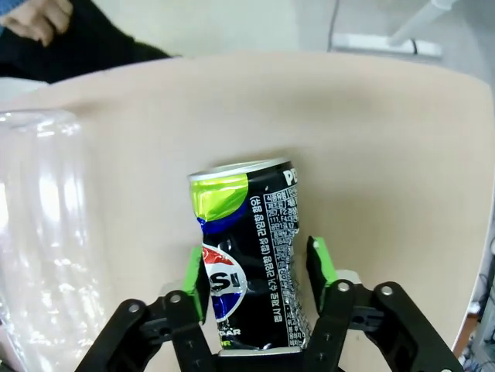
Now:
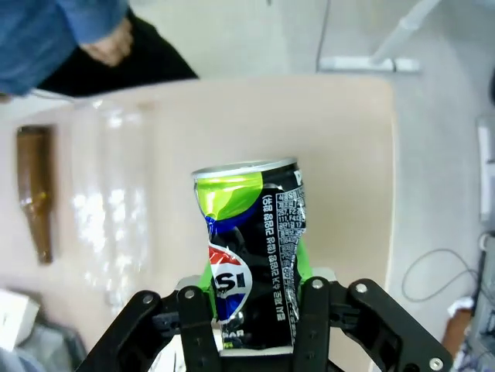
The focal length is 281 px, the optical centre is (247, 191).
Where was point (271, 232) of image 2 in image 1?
moved
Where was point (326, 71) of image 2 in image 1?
[339, 50]
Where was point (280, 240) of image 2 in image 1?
moved
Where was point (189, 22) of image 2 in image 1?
out of view
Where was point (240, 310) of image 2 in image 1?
moved
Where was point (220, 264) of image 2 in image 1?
moved
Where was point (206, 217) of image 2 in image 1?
moved
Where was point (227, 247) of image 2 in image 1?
moved
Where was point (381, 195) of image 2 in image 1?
[466, 266]
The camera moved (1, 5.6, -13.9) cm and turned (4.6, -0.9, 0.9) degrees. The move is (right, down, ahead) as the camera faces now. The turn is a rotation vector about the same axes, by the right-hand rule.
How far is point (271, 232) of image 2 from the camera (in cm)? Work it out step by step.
Match in image 1: it moved, so can't triangulate
Depth by eye ≈ 11.1 cm
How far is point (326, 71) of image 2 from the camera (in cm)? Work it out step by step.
Match in image 1: (339, 50)
Lens distortion: too large to triangulate
Depth by eye ≈ 102.9 cm
